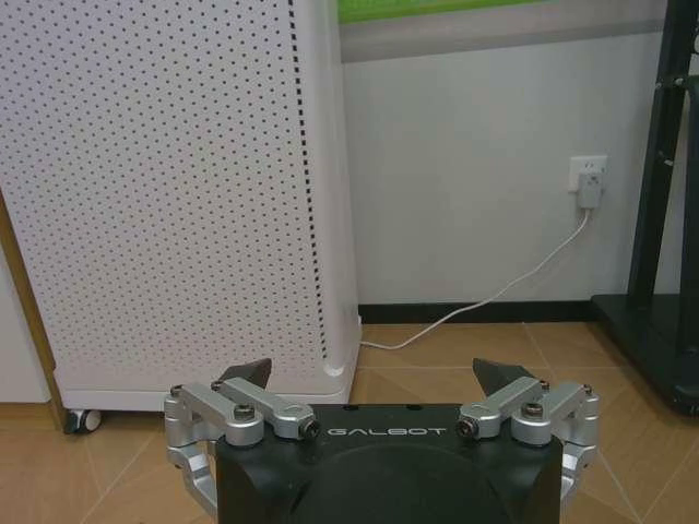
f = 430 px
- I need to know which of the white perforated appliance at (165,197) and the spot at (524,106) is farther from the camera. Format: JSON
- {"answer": "spot at (524,106)"}
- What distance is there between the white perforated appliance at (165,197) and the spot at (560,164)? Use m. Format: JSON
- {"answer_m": 0.887}
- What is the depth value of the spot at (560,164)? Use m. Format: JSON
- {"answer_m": 1.033}
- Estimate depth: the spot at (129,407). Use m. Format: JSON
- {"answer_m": 0.802}
